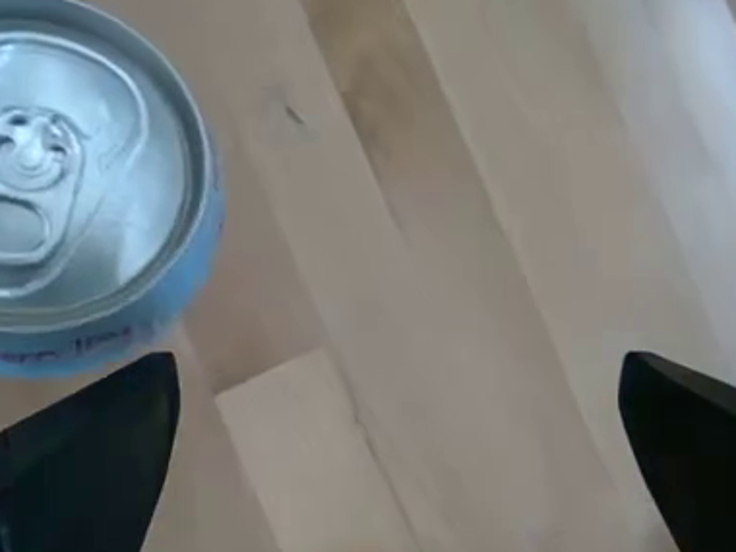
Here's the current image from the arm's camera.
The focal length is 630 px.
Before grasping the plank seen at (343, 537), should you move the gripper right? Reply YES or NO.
NO
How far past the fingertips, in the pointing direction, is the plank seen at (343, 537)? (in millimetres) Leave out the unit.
87
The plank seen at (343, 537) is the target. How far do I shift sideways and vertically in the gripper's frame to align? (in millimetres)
14 to the left; 116 down
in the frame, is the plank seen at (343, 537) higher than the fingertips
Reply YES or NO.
NO
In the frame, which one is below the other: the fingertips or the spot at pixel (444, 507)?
the spot at pixel (444, 507)
